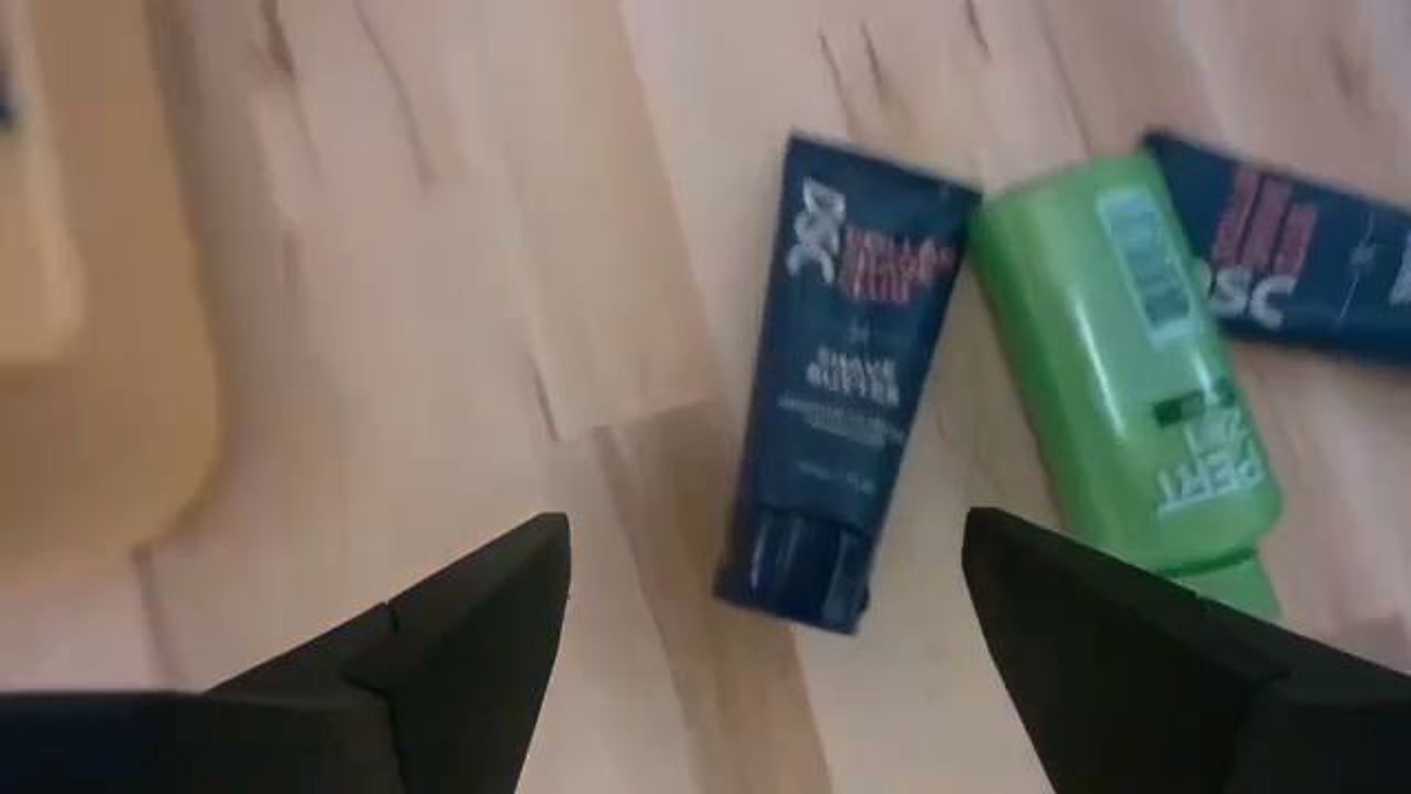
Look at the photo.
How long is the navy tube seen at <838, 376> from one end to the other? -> Maybe 9.3 centimetres.
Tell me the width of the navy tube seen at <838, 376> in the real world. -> Around 3.3 centimetres across.
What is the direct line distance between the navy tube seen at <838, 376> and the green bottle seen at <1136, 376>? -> It comes to 5.6 centimetres.
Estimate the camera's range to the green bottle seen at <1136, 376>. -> It's about 13.4 centimetres away.
